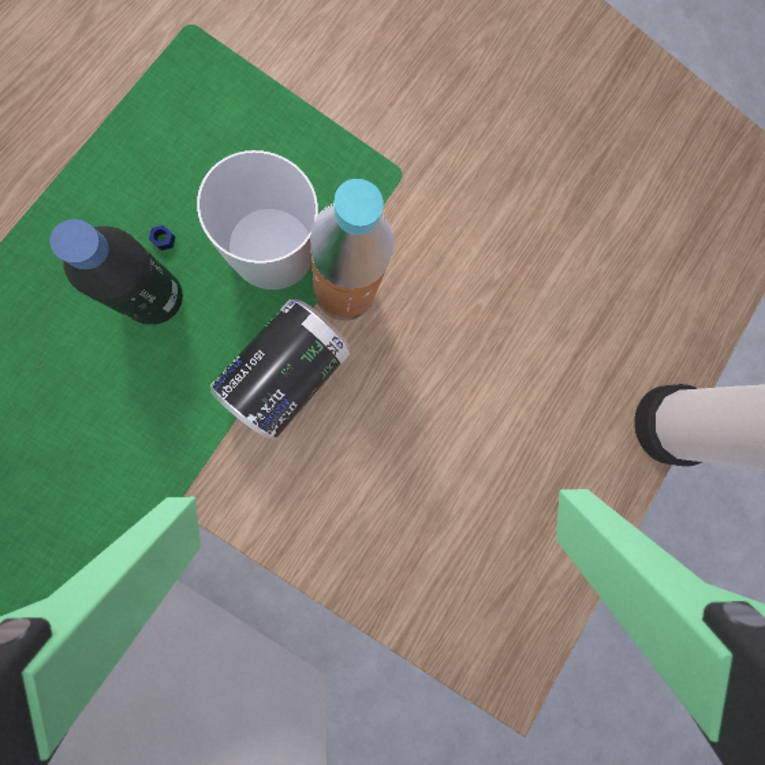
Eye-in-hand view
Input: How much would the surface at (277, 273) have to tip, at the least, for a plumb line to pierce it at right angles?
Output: About 87°
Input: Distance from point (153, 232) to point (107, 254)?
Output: About 12 centimeters
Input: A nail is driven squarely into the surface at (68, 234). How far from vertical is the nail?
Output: About 0°
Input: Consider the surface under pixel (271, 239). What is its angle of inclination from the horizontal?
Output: About 0°
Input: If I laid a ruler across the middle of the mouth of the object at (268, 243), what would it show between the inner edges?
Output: About 9 centimeters
